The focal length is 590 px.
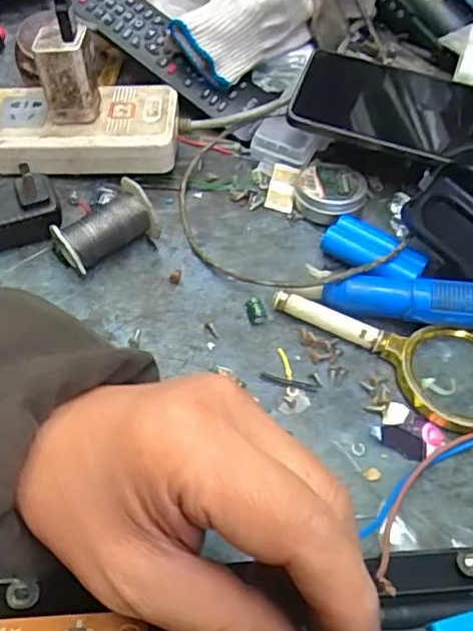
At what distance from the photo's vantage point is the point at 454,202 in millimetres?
406

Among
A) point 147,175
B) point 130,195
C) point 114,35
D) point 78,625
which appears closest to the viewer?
point 78,625

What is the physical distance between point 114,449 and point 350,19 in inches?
17.71

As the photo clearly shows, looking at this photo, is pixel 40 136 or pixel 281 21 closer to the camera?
pixel 40 136

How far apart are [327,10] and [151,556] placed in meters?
0.445

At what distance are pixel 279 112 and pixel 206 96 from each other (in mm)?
66

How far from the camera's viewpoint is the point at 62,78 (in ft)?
1.281

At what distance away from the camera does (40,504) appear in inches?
7.67

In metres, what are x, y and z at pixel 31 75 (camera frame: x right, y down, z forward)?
(-0.164, -0.192, 0.459)

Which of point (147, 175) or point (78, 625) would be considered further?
point (147, 175)

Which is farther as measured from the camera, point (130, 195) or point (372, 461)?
point (130, 195)

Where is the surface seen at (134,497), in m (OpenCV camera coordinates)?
(-0.031, 0.054, 0.175)

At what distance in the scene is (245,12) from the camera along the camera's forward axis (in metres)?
0.448

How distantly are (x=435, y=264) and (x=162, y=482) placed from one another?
0.303 metres

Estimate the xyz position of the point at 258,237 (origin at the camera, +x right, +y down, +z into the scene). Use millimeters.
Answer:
(14, -56, 430)

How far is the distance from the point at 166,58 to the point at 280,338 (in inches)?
10.14

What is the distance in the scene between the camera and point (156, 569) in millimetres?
182

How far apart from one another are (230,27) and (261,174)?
11.3cm

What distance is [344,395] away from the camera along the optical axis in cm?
36.2

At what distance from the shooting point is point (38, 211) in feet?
1.256

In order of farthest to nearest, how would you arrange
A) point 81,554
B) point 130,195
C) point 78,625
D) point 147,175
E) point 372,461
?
point 147,175, point 130,195, point 372,461, point 78,625, point 81,554

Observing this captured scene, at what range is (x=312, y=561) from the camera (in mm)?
164

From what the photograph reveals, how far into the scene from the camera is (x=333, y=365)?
1.211 ft
